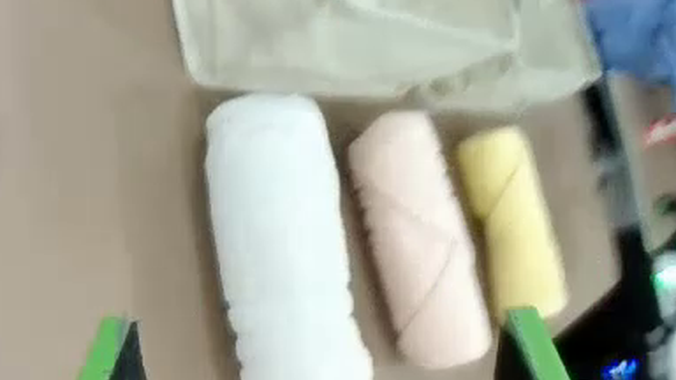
(1) Should a person facing the camera turn left to look at the pale yellow rolled towel @ 511,219?
Solution: Yes
(2) Which way should the wrist camera pan, left or right, to bring the pale yellow rolled towel @ 511,219 to the middle of the image?
Solution: Right
